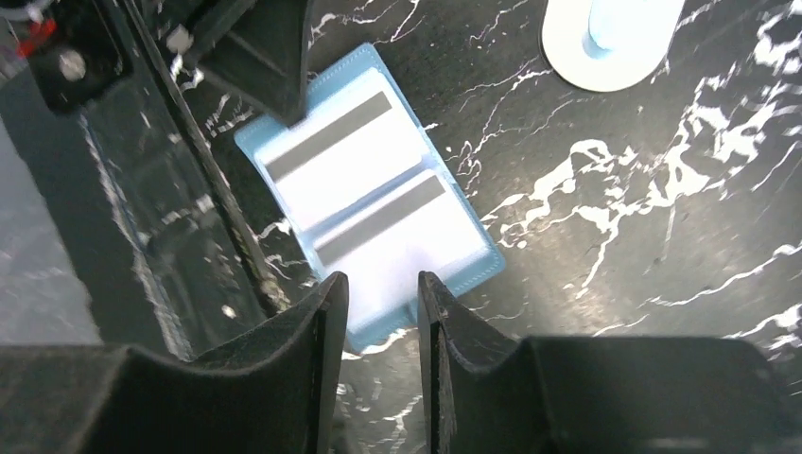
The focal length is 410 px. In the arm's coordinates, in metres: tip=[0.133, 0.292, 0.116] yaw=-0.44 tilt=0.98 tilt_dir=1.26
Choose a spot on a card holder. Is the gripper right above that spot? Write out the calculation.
Card holder: at (352, 167)
Where the gripper would land: (419, 276)
Gap right in the picture ≈ -0.037 m
Gap up in the picture ≈ 0.064 m
Picture right, in the arm's axes = (cos(yaw), sin(yaw)) = (cos(-0.44), sin(-0.44)) = (0.905, -0.426)
Picture up, in the arm's axes = (-sin(yaw), cos(yaw)) = (0.426, 0.905)
Move = gap right * picture right + gap up * picture up = -0.037 * (0.905, -0.426) + 0.064 * (0.426, 0.905) = (-0.006, 0.074) m
New position = tip + move = (0.133, 0.292) + (-0.006, 0.074) = (0.127, 0.366) m
Distance to move = sqrt((-0.006)^2 + 0.074^2) = 0.074 m
Lined up (within 0.02 m)? 0.074 >= 0.02, so no
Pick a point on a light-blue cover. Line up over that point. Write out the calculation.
Light-blue cover: at (363, 59)
Where the gripper would land: (419, 276)
Gap right in the picture ≈ -0.028 m
Gap up in the picture ≈ 0.128 m
Picture right, in the arm's axes = (cos(yaw), sin(yaw)) = (cos(-0.44), sin(-0.44)) = (0.905, -0.426)
Picture up, in the arm's axes = (-sin(yaw), cos(yaw)) = (0.426, 0.905)
Move = gap right * picture right + gap up * picture up = -0.028 * (0.905, -0.426) + 0.128 * (0.426, 0.905) = (0.029, 0.128) m
New position = tip + move = (0.133, 0.292) + (0.029, 0.128) = (0.162, 0.420) m
Distance to move = sqrt(0.029^2 + 0.128^2) = 0.131 m
Already lined up (within 0.02 m)? 0.131 >= 0.02, so no
